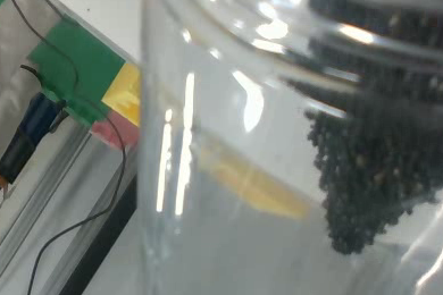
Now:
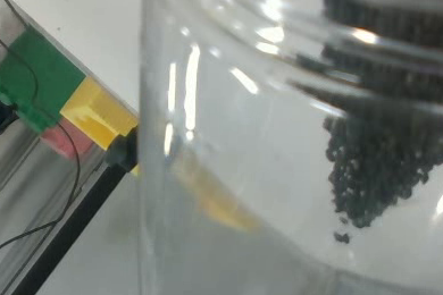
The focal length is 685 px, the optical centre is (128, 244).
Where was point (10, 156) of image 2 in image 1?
[64, 152]
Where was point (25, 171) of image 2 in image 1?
[79, 167]
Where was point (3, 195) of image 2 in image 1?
[60, 192]
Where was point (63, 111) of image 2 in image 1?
[104, 99]
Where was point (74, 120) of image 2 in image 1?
[116, 107]
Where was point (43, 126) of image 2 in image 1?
[92, 119]
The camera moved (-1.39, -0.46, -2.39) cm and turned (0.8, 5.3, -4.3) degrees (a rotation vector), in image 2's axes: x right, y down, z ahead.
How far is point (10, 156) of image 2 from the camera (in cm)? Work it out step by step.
In image 1: (64, 152)
Lens distortion: small
Corrected for the turn = (64, 152) rotated by (-0.8, -5.3, 4.3) degrees = (6, 154)
Parallax in x = 6 − 10 = -4 px, too small to triangulate
Estimated depth ≈ 285.4 cm
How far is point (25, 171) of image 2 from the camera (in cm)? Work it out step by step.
In image 1: (79, 167)
Lens distortion: small
Corrected for the turn = (79, 167) rotated by (-0.8, -5.3, 4.3) degrees = (21, 170)
Parallax in x = 21 − 25 = -4 px, too small to triangulate
Estimated depth ≈ 262.2 cm
